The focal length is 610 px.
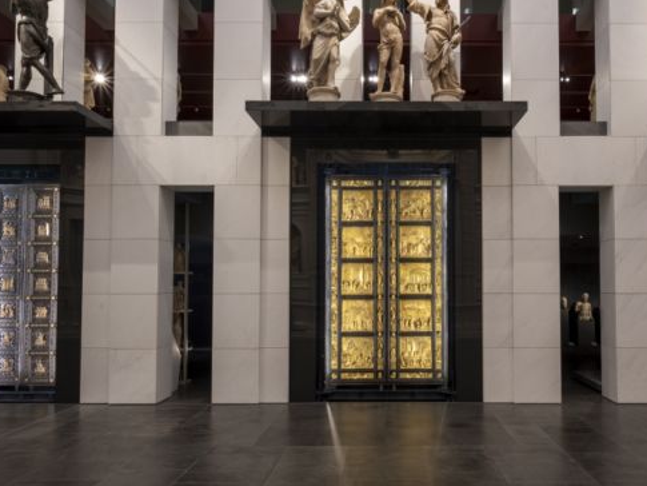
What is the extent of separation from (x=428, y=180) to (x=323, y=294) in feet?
8.87

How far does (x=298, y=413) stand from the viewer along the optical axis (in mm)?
9296

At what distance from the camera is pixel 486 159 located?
33.5 feet

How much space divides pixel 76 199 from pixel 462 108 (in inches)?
261

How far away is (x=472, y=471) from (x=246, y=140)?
6802 millimetres

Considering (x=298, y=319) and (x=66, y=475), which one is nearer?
(x=66, y=475)

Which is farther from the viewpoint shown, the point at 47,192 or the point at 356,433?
the point at 47,192

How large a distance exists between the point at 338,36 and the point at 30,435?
7.39m

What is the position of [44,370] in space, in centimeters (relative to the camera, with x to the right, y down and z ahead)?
(-480, 223, 1099)

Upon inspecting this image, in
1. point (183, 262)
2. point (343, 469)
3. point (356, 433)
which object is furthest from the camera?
point (183, 262)

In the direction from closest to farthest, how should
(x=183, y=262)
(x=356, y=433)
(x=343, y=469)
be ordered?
(x=343, y=469) → (x=356, y=433) → (x=183, y=262)

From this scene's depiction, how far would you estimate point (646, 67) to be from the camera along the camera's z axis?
10043mm

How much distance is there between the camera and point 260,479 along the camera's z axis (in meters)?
5.90

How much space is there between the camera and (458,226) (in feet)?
33.4

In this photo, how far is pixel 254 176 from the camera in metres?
10.6

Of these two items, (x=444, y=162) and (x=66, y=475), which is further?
(x=444, y=162)

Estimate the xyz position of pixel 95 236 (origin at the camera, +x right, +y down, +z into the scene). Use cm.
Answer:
(-383, -8, 1078)

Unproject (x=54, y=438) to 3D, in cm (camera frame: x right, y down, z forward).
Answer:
(-337, 248, 793)

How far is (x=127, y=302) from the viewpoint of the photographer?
10.6 meters

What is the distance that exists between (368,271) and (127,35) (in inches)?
227

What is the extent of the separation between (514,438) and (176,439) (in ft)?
13.9

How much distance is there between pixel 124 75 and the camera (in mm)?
10910

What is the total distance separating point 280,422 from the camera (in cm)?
862
